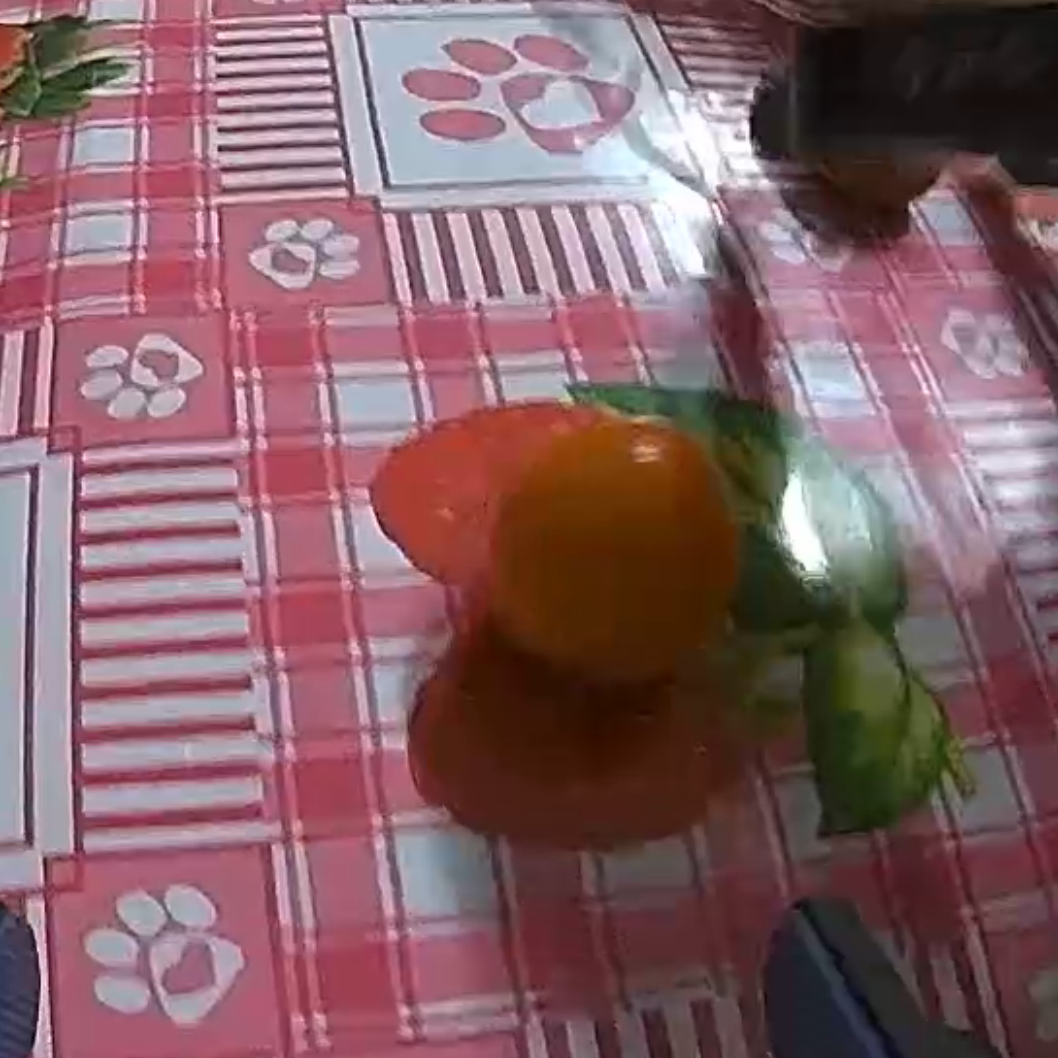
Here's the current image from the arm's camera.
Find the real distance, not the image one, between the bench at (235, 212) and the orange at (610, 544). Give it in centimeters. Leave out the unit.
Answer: 10.8
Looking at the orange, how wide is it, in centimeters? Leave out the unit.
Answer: 3.2
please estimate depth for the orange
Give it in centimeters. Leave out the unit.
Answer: 14.4
